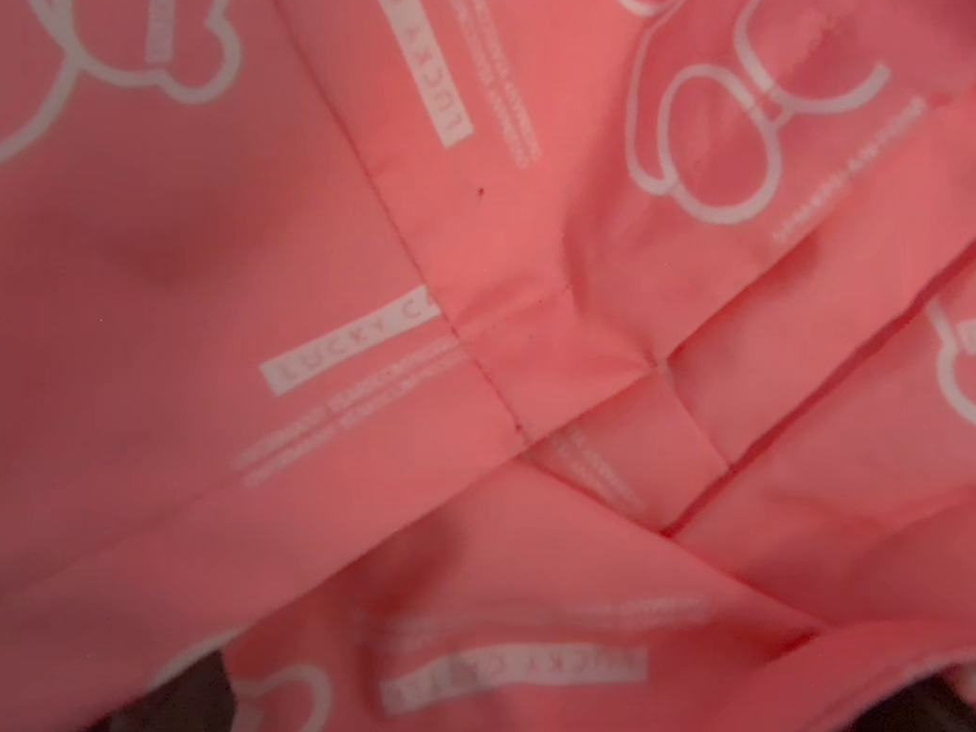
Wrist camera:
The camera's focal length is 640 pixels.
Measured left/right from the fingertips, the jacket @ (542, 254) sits 0.1 in to the left.
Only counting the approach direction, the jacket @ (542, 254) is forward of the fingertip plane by 1.2 in.
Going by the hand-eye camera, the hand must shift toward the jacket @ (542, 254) up.
